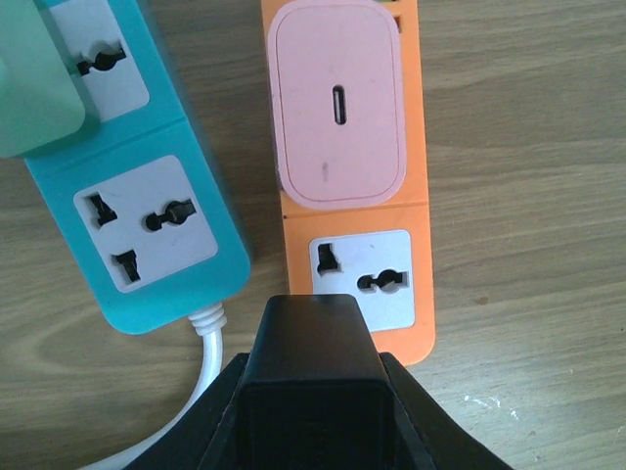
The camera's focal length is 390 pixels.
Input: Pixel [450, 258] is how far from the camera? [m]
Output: I'd estimate 0.163 meters.
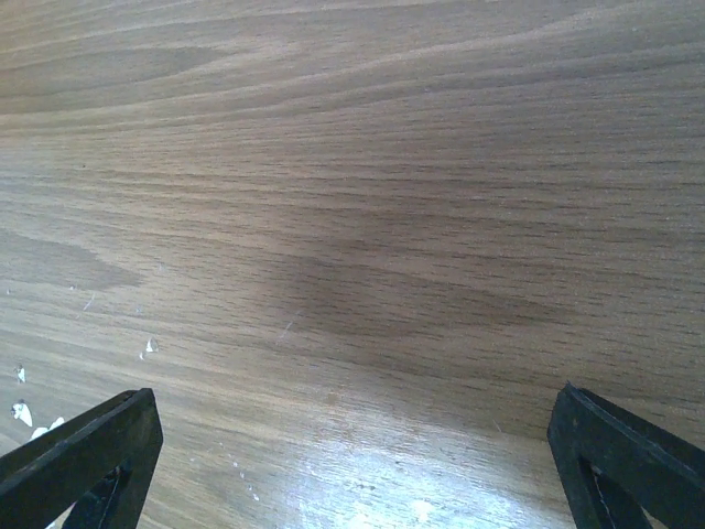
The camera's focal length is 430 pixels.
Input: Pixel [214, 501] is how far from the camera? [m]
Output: I'd estimate 0.140 meters.
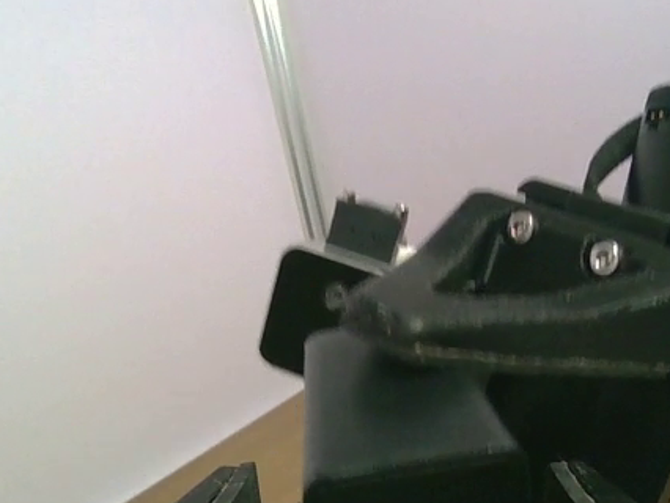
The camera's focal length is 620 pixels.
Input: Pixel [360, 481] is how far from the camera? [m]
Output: I'd estimate 0.065 meters.
